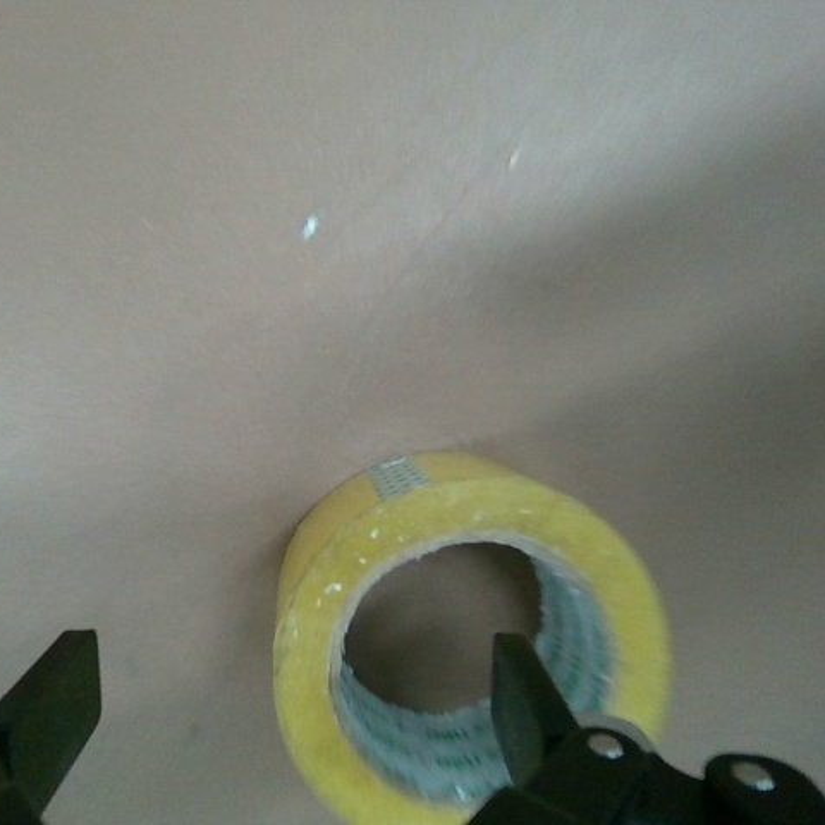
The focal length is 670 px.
Relative to where the jaws point in the wrist view, the tape is 0.034 metres down.
Along the tool axis, the tape sits beyond the tool tip by 0.016 metres.
Compared with the jaws, the tape is off to the right.
